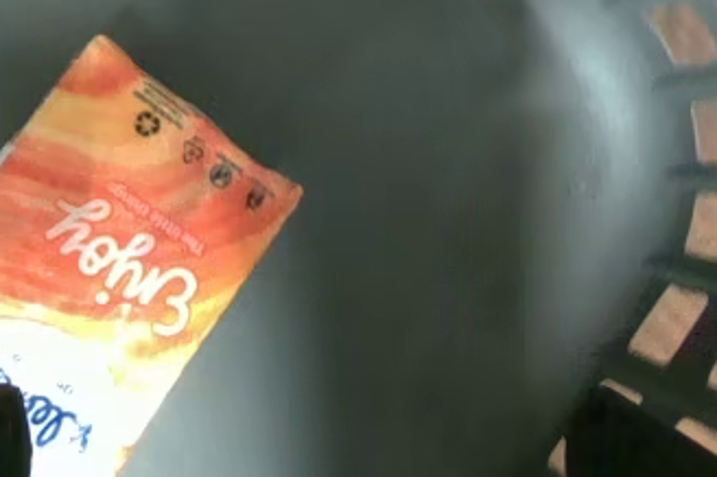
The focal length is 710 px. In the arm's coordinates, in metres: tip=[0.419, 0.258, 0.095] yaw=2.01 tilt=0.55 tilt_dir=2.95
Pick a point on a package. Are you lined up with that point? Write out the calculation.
Package: at (62, 300)
Spot straight below the gripper: (199, 331)
Error right in the picture ≈ -0.027 m
Error up in the picture ≈ 0.007 m
Picture right, in the arm's axes = (cos(yaw), sin(yaw)) = (cos(2.01), sin(2.01)) = (-0.425, 0.905)
Picture up, in the arm's axes = (-sin(yaw), cos(yaw)) = (-0.905, -0.425)
Move = error right × picture right + error up × picture up = -0.027 × (-0.425, 0.905) + 0.007 × (-0.905, -0.425) = (0.005, -0.027) m
New position = tip + move = (0.419, 0.258) + (0.005, -0.027) = (0.424, 0.231) m
Length of the move = √(0.005² + (-0.027)²) = 0.027 m
Lined up (within 0.02 m)? 0.027 ≥ 0.02, so no
